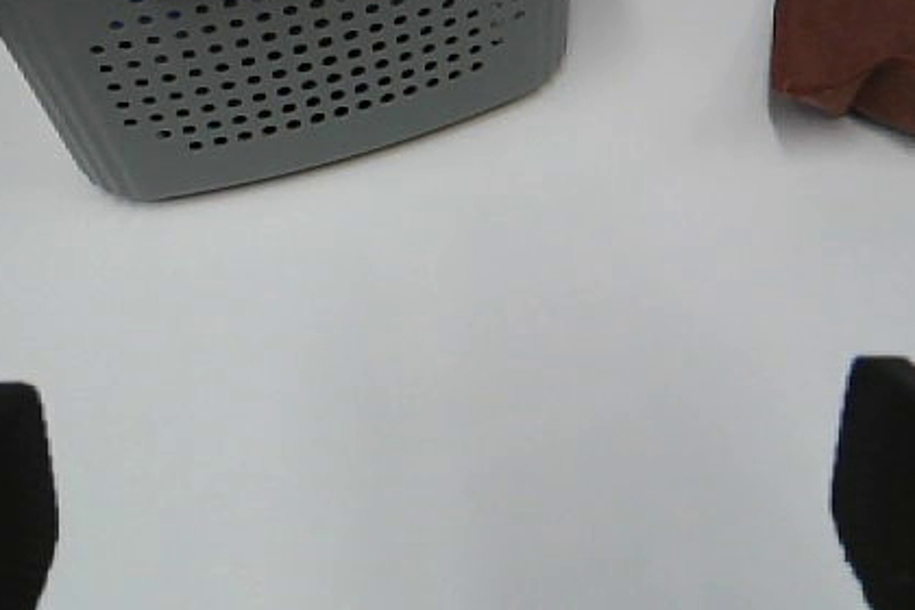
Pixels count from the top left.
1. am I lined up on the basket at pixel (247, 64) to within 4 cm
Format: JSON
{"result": false}
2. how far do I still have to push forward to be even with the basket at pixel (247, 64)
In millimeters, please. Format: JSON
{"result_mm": 307}
